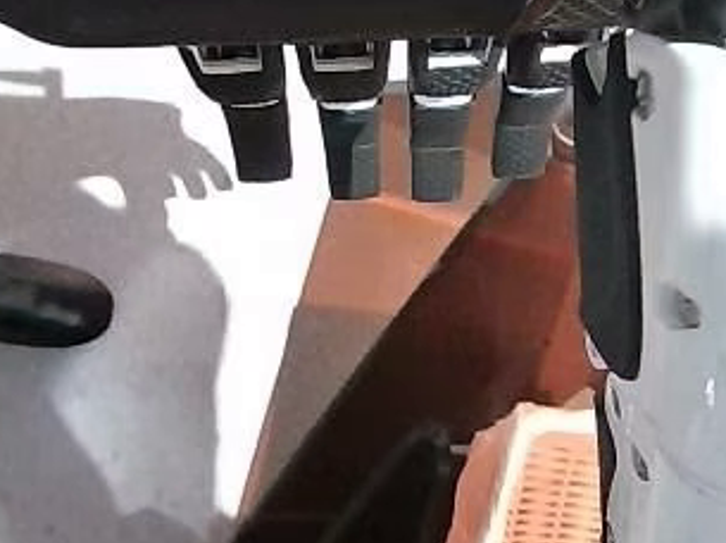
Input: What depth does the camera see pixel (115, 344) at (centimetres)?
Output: 59.2
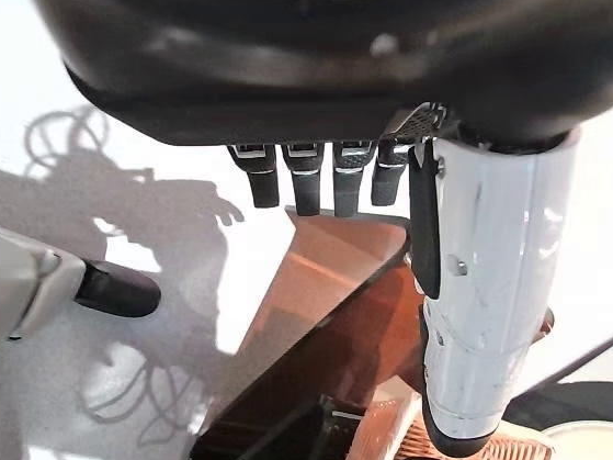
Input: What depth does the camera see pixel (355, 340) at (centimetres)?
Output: 64.1
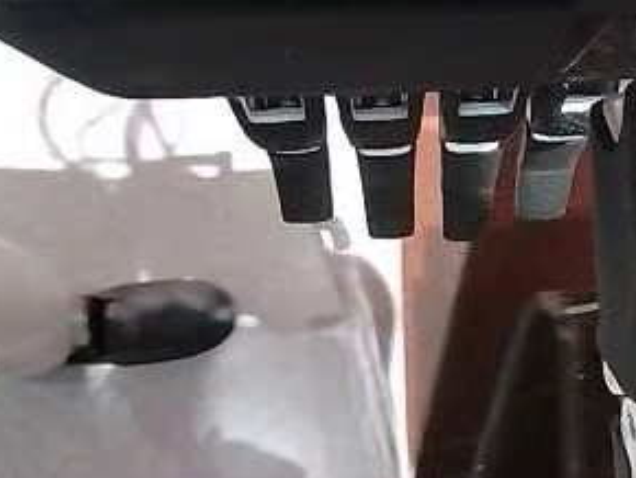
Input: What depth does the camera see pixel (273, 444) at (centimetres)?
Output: 56.2
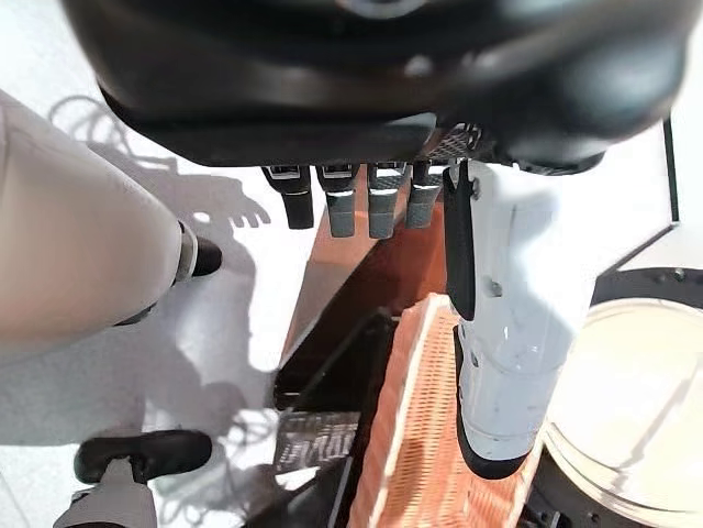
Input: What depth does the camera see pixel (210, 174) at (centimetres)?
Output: 54.9
